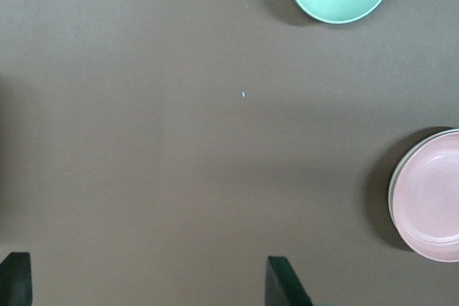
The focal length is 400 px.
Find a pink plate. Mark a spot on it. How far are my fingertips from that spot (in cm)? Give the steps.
Where the fingertips would meet: pixel (149, 277), depth ≈ 16.4 cm
Pink plate: pixel (444, 195), depth ≈ 59.5 cm
Ahead = object depth - fingertip depth = 59.5 - 16.4 = 43.1 cm
Right of the fingertips ≈ 41.7 cm
Down from the fingertips ≈ 4.0 cm
Total distance = √(ahead² + right² + down²) = √(43.1² + 41.7² + 4.0²) = 60.1 cm
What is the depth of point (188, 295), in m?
0.647
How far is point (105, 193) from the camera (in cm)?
61.9
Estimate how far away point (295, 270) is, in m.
0.636
